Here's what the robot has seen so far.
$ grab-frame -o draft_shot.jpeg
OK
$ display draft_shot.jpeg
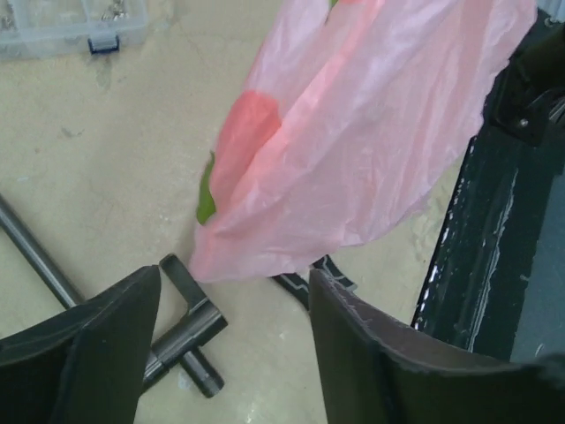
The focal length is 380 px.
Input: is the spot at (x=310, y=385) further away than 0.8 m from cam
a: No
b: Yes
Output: a
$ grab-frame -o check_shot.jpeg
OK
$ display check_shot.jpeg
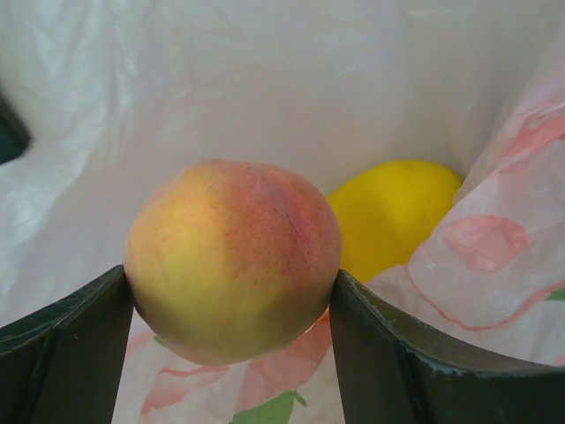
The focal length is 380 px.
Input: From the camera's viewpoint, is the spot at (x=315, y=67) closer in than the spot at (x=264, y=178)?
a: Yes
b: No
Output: b
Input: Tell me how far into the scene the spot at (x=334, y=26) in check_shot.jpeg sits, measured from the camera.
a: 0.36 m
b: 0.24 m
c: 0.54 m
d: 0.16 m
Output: b
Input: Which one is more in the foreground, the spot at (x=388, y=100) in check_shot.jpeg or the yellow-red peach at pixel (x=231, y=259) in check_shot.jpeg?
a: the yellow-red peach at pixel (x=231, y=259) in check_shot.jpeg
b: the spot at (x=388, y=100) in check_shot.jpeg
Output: a
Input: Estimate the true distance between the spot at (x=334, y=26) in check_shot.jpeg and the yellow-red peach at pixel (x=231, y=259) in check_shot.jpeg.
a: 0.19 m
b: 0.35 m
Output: a
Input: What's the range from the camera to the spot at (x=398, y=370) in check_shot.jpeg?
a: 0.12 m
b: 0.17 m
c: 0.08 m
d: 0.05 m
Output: c
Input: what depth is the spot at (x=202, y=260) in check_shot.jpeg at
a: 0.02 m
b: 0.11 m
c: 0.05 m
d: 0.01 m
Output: b
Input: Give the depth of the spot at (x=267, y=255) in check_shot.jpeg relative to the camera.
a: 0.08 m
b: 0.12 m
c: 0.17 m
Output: b
